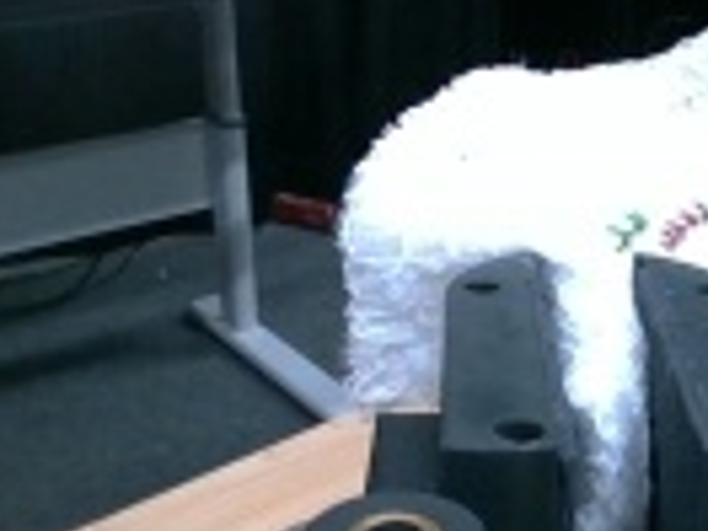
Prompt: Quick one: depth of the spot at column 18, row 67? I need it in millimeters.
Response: It's roughly 1985 mm from the lens.

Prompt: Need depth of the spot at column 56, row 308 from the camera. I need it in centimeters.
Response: 211.6 cm from the camera.

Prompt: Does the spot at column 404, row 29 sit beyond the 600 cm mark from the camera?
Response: No.

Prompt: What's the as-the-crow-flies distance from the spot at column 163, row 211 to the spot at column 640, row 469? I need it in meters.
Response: Just about 1.837 m.

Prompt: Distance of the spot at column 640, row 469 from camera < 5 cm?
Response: No.

